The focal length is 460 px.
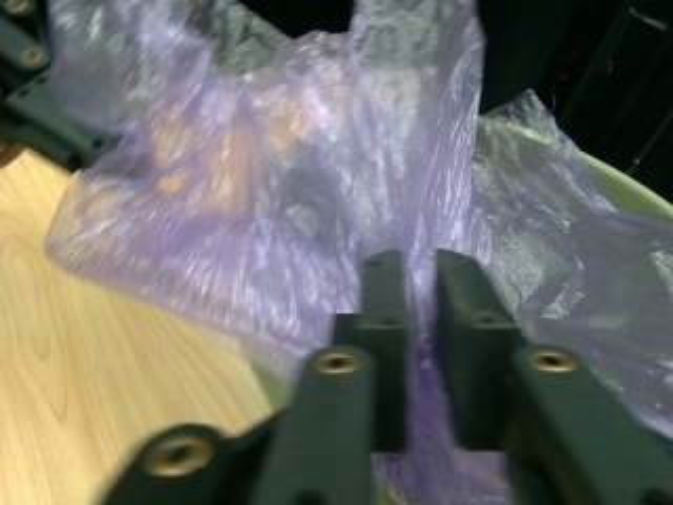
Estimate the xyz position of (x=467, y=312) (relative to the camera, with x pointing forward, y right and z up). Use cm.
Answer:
(7.8, 2.3, -1.0)

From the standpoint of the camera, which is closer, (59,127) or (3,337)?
(59,127)

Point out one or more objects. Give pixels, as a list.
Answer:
- purple bag (280, 179)

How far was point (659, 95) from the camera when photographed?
1734 millimetres

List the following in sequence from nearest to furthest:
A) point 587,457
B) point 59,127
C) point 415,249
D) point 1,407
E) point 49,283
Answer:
point 587,457
point 415,249
point 59,127
point 1,407
point 49,283

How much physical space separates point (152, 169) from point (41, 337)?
247mm

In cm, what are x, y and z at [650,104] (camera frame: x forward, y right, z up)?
(176.8, 129.8, 61.4)

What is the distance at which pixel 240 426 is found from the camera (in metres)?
0.305

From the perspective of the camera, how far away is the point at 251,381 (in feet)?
1.080

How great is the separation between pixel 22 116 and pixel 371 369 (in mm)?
140

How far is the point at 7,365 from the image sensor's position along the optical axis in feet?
1.025

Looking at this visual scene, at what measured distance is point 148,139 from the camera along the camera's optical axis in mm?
146

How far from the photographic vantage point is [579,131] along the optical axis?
6.567 ft

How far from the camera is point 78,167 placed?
0.470 feet

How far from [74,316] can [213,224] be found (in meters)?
0.258

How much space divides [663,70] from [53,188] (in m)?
2.096

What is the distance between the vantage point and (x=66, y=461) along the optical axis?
277mm

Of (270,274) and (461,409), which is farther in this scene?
(270,274)
